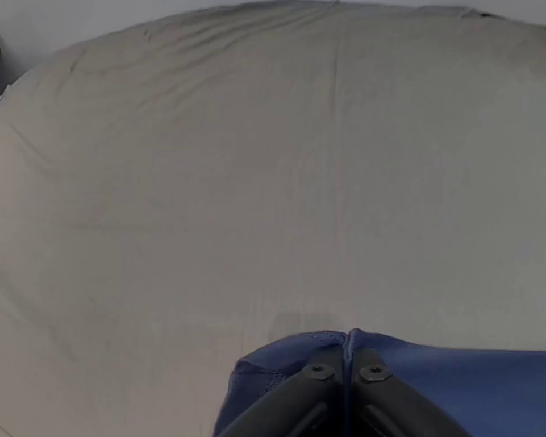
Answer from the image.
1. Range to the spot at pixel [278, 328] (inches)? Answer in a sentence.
Seen from the camera, the spot at pixel [278, 328] lies at a depth of 8.6 inches.
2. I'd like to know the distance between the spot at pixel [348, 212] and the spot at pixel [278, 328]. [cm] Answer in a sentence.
The actual distance between the spot at pixel [348, 212] and the spot at pixel [278, 328] is close to 11.9 centimetres.
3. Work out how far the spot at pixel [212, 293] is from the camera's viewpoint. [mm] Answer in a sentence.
The estimated depth of the spot at pixel [212, 293] from the camera is 245 millimetres.
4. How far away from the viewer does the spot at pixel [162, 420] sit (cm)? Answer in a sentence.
The spot at pixel [162, 420] has a depth from the camera of 18.6 centimetres.
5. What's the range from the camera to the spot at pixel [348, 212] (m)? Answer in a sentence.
Along the camera's viewing axis, the spot at pixel [348, 212] is 0.278 metres out.
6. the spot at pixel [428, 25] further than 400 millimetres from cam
yes
